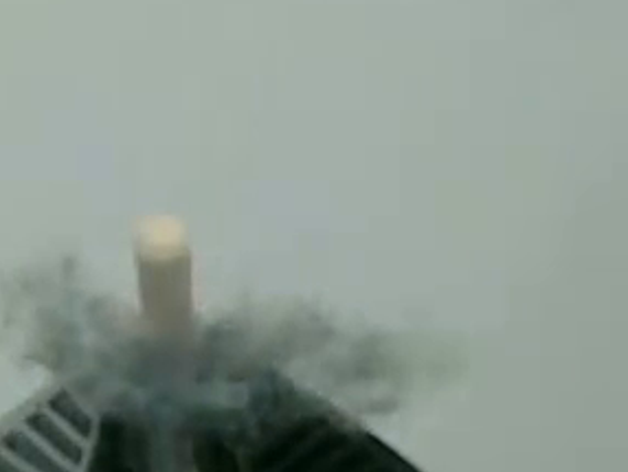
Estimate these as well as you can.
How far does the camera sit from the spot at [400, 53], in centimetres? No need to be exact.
42 centimetres
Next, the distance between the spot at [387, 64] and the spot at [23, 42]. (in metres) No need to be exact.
0.15 metres
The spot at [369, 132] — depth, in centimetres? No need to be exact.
44 centimetres
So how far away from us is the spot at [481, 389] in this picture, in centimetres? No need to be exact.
52 centimetres
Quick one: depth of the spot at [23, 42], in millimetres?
396 millimetres
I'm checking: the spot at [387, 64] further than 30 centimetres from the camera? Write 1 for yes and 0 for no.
1
